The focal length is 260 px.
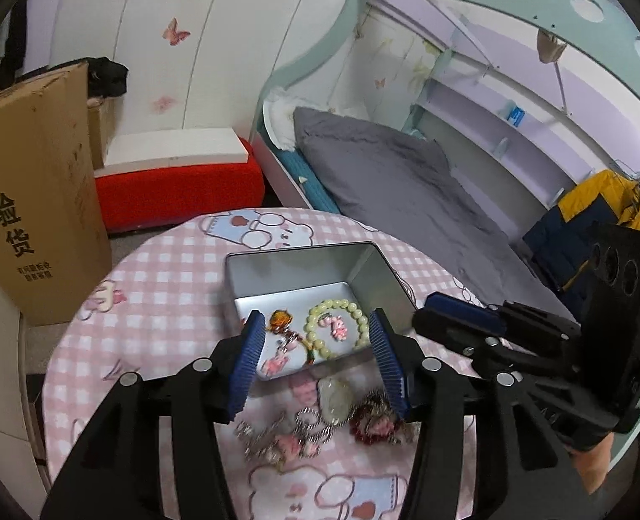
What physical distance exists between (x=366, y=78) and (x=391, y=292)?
60.59 inches

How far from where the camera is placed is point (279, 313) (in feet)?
0.77

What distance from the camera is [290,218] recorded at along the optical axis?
0.33m

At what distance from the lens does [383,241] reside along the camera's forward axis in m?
0.38

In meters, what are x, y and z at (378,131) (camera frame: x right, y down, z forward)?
(0.313, -0.676, 1.238)

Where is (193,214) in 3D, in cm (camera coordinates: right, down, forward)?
(-56.2, -19.7, 105.7)

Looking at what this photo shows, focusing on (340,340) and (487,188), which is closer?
(340,340)

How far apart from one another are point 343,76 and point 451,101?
791mm

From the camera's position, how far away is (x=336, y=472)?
6.11 inches

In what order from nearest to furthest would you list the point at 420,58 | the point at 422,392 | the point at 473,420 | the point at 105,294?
1. the point at 422,392
2. the point at 105,294
3. the point at 473,420
4. the point at 420,58

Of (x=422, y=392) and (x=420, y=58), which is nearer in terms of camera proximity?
(x=422, y=392)

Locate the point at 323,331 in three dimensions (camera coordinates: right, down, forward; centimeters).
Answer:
(0.3, 6.7, 23.8)

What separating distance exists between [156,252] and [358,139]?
3.805 feet

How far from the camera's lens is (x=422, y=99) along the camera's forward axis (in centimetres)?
153.6

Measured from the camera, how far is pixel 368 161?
1079 mm

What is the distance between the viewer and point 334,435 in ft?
0.58

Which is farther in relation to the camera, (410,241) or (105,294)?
(410,241)

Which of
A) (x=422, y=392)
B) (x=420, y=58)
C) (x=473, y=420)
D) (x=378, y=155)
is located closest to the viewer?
(x=422, y=392)

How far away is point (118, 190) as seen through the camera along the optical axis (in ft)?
2.48

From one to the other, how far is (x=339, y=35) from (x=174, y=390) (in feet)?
4.90

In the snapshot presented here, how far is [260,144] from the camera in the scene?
1187mm

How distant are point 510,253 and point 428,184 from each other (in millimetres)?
528

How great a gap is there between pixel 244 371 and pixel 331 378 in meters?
0.14
